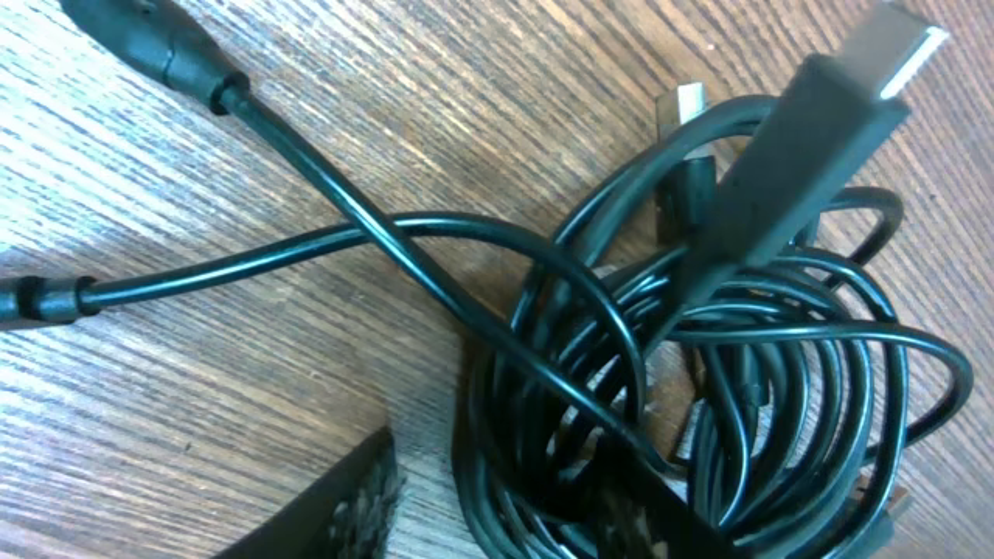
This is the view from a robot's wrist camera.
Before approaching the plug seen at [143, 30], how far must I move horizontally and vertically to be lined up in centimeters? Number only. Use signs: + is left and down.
(4.5, -7.3)

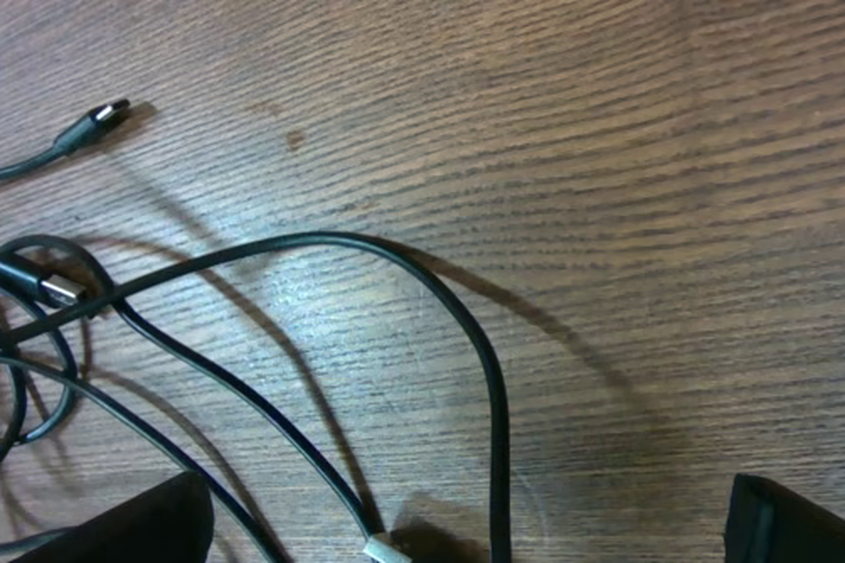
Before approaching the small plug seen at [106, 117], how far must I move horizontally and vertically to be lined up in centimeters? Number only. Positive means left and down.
(10.8, -5.5)

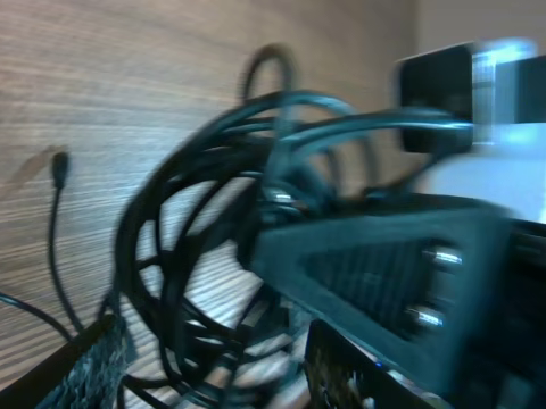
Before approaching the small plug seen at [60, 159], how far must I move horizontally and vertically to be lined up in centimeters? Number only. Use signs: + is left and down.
(8.9, -0.4)

